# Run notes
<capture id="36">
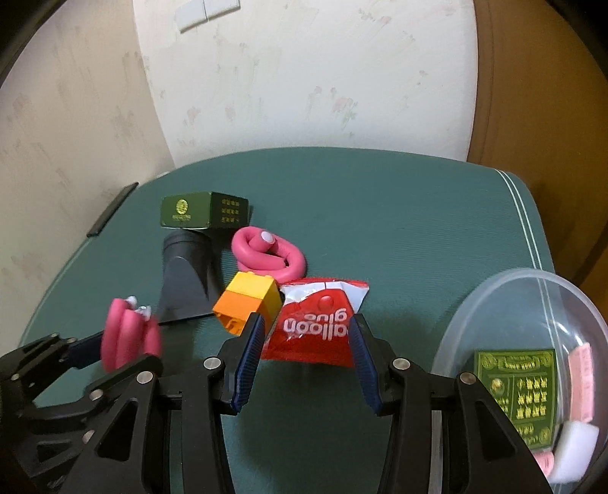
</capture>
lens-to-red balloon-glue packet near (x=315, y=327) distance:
0.135 m
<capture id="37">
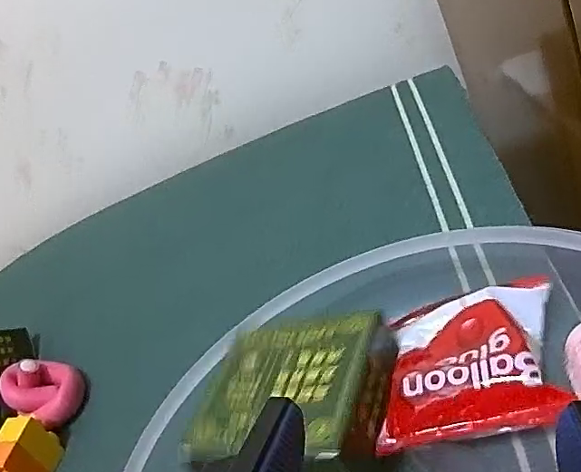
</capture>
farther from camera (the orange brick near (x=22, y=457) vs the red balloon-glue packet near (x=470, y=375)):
The orange brick
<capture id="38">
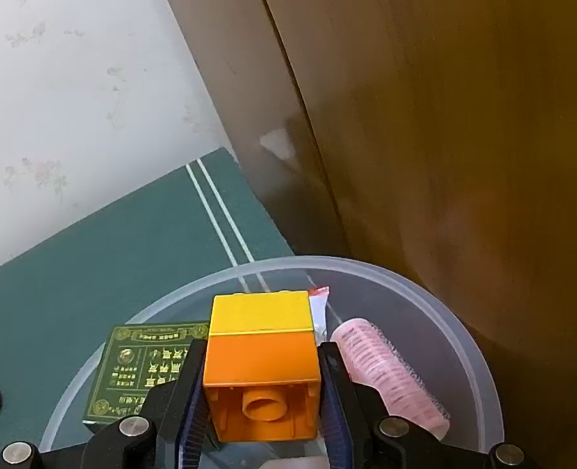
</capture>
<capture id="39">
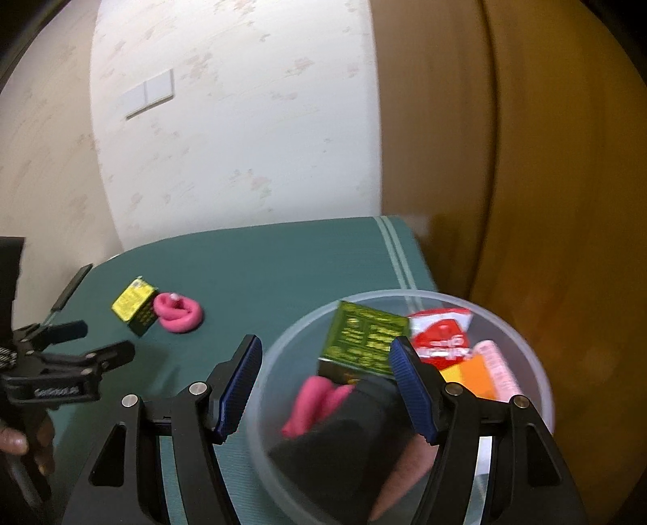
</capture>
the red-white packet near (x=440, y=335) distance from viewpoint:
0.186 m
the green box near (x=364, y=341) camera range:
0.178 m
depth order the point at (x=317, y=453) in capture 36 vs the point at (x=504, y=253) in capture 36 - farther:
The point at (x=504, y=253) in capture 36
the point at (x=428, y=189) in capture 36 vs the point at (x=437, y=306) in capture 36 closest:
The point at (x=437, y=306) in capture 36
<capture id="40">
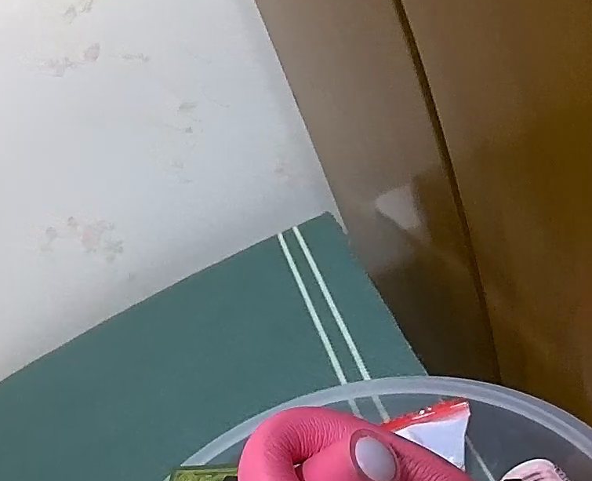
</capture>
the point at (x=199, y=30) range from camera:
0.533 m
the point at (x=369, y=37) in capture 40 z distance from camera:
0.214 m
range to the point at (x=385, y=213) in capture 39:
0.565 m
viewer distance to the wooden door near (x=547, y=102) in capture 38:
0.068 m
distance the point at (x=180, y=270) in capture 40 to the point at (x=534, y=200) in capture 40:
0.550 m
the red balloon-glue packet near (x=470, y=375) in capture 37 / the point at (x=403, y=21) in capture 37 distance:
0.513 m
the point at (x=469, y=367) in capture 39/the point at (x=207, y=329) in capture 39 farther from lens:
The point at (x=207, y=329) in capture 39
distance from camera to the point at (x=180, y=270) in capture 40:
0.631 m
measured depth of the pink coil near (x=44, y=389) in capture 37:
0.322 m
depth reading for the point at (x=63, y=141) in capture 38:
0.540 m
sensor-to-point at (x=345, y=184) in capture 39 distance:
0.597 m
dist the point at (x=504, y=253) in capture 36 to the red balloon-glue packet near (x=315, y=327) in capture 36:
0.193 m
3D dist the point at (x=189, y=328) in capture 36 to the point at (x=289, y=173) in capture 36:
0.195 m
